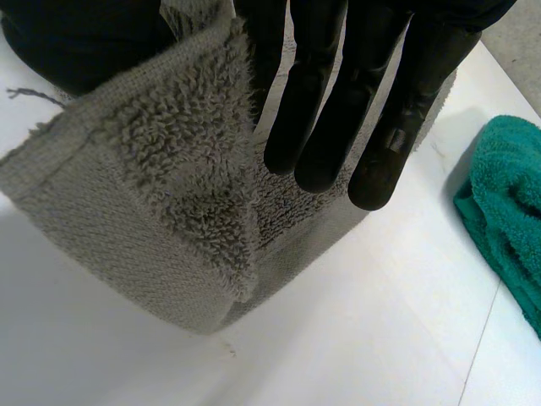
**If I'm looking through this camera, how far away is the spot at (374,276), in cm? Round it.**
20 cm

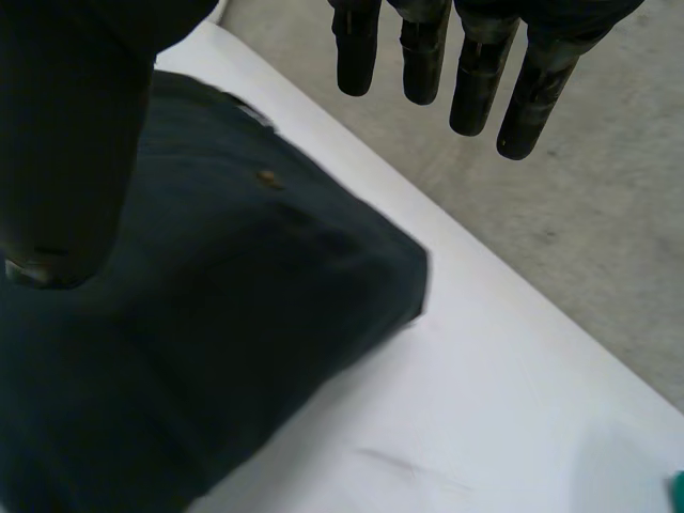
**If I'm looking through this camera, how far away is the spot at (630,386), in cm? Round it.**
54 cm

